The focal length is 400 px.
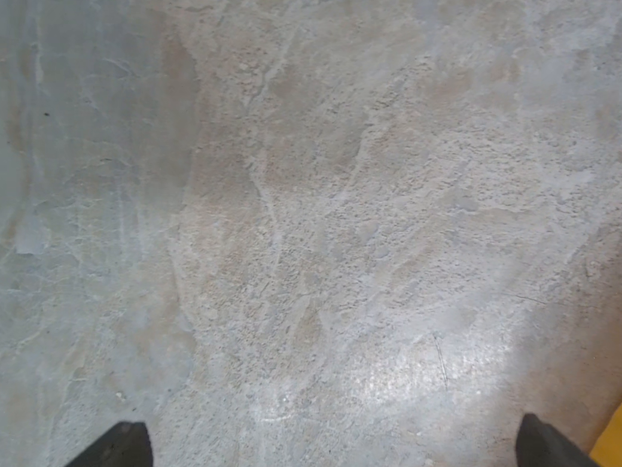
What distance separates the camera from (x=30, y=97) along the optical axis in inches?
6.88

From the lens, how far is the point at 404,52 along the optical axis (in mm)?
171

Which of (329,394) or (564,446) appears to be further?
(329,394)

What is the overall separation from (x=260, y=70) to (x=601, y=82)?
0.158 meters

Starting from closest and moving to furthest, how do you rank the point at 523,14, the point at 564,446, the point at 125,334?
the point at 564,446, the point at 523,14, the point at 125,334

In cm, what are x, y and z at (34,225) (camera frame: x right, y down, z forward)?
(-11.9, -0.4, 18.5)

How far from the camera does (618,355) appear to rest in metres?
0.199

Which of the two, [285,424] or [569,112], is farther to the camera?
[285,424]

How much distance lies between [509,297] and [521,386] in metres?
0.044

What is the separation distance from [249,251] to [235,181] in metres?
0.031

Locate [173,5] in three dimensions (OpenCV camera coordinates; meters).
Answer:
(-0.057, -0.090, 0.167)

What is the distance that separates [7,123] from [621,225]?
0.283 m

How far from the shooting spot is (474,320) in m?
0.195

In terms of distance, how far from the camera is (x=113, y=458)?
89 millimetres

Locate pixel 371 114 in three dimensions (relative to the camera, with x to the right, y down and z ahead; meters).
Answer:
(0.027, -0.050, 0.176)

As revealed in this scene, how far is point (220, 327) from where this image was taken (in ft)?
0.636

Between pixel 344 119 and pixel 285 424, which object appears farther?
pixel 285 424

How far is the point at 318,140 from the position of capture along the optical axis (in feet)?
0.585

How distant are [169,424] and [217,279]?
0.230 ft

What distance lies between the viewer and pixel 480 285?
7.54 inches

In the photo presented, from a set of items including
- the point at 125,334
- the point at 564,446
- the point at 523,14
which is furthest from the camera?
the point at 125,334

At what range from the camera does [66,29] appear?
0.556ft

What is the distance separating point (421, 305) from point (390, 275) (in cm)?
2.1
